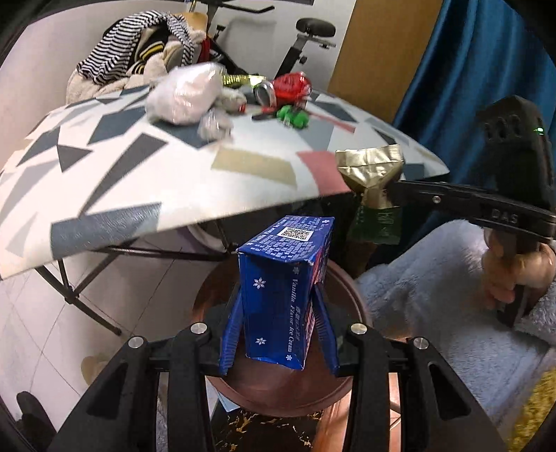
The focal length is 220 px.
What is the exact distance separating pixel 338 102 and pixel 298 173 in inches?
18.39

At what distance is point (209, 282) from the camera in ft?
0.913

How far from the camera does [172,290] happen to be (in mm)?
583

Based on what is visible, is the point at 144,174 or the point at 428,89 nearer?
the point at 144,174

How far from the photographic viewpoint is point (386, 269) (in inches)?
14.29

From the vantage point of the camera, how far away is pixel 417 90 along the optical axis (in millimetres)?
547

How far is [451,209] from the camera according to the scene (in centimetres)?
11.6

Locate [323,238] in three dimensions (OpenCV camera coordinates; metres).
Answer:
(0.027, 0.007, 0.125)

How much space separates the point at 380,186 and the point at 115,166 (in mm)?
257

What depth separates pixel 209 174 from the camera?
0.635 ft

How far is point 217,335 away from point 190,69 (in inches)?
12.51

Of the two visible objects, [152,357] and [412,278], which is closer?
[152,357]

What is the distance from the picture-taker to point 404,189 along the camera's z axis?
142mm

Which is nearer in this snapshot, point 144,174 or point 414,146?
point 144,174

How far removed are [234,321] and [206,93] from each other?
284 mm

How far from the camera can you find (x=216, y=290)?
299 mm

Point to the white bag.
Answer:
(188, 93)

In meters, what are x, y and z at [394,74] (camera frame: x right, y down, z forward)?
(0.434, -0.568, 0.568)
